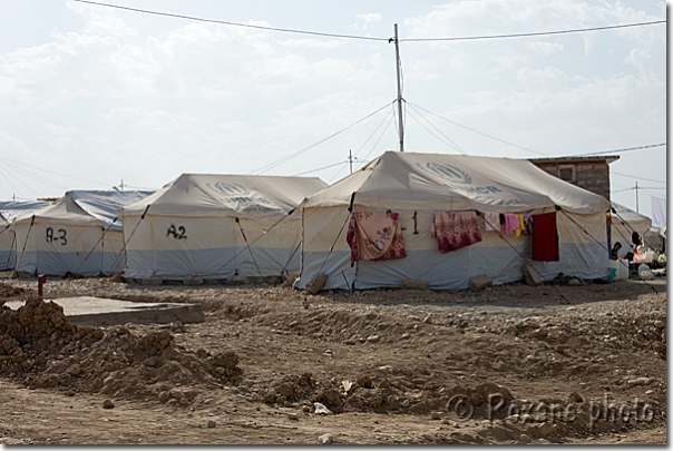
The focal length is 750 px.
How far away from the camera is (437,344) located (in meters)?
9.16

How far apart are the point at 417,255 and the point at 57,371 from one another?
8.78 m

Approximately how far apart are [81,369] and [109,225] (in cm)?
1819

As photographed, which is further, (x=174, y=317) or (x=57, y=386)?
(x=174, y=317)

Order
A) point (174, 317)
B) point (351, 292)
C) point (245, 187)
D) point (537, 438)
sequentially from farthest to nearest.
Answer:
point (245, 187) → point (351, 292) → point (174, 317) → point (537, 438)

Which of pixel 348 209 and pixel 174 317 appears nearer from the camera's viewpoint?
pixel 174 317

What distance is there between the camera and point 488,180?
17062 mm

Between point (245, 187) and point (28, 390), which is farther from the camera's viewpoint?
point (245, 187)

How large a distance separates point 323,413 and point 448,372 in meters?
1.89

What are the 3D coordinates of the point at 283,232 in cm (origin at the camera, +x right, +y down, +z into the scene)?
(-147, 19, 2094)

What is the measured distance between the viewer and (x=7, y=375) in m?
7.93

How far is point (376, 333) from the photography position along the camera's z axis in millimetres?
10211

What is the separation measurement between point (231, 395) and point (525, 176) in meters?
13.2

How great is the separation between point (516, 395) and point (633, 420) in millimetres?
1066

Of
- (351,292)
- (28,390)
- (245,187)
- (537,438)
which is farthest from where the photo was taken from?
(245,187)

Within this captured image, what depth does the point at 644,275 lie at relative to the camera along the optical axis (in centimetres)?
1961

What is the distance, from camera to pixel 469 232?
596 inches

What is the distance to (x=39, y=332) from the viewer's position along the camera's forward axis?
8.66 metres

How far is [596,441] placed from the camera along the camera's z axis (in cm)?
633

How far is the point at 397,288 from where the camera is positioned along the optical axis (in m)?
15.1

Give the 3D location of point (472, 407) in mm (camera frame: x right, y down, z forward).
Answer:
(1262, 1680, 6969)

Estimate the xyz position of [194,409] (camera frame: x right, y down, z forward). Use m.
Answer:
(-1.23, 1.59, 6.51)

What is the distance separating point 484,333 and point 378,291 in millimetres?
5319
